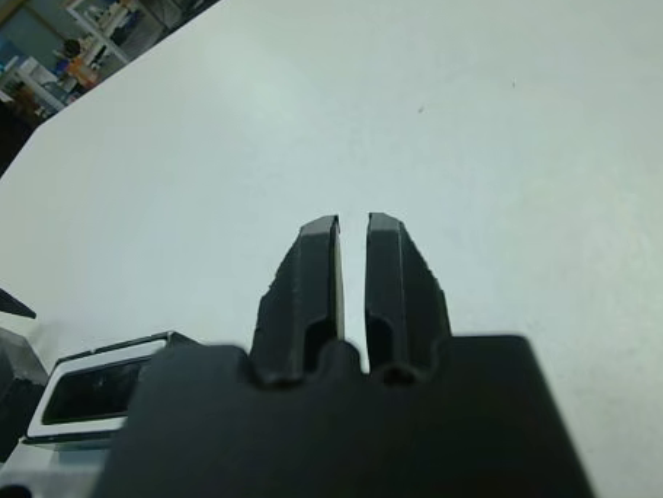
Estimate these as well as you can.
Question: am i right that point 348,243 is further from camera than point 96,195
Return JSON.
Answer: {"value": false}

Question: am i right that point 596,370 is further from camera than point 370,123
Return JSON.
Answer: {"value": false}

Question: am i right that point 480,305 is further from camera than point 35,210
Return JSON.
Answer: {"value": false}

Question: From this vantage point, how far off is point 428,31, in m? Return JSON.
Answer: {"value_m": 0.271}

Question: Point 96,195 and point 348,243: distance, in m? Return JSON.
Answer: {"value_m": 0.363}

